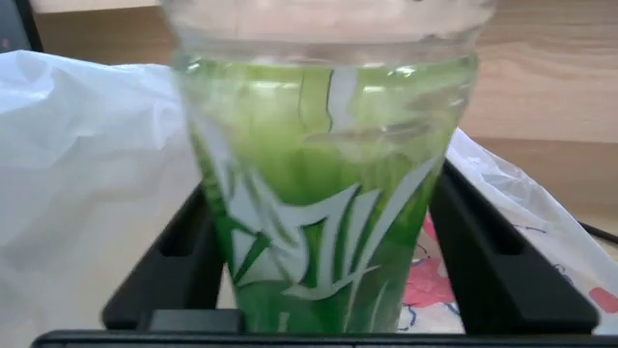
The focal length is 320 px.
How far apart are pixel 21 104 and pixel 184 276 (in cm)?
6.3

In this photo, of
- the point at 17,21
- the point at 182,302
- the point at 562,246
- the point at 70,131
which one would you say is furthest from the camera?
the point at 17,21

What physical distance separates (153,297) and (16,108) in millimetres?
61

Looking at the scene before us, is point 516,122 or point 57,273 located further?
point 516,122

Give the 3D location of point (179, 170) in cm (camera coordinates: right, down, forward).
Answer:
(-5.7, -0.2, 14.1)

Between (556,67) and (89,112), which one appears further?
(556,67)

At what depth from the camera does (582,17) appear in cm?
28.8

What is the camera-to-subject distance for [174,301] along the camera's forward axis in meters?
0.07

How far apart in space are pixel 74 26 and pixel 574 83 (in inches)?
22.17

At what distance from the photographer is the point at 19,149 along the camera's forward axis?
87mm

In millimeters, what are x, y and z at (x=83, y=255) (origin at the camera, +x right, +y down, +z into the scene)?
(-90, 33, 126)

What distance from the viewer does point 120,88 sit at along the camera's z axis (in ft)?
0.35

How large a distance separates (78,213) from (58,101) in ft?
0.15

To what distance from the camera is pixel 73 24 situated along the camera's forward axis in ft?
1.24

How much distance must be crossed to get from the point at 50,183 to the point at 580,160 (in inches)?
16.16

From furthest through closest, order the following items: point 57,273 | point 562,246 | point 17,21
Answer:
1. point 17,21
2. point 562,246
3. point 57,273

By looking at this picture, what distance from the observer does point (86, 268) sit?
0.13 meters

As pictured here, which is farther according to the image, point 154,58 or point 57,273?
point 154,58

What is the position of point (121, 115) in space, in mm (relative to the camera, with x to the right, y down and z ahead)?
(-63, -20, 107)

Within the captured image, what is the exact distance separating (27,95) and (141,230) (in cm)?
7.9

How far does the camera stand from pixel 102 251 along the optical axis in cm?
13.4

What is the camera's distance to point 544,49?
0.31 metres

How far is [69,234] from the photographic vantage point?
11.8 cm
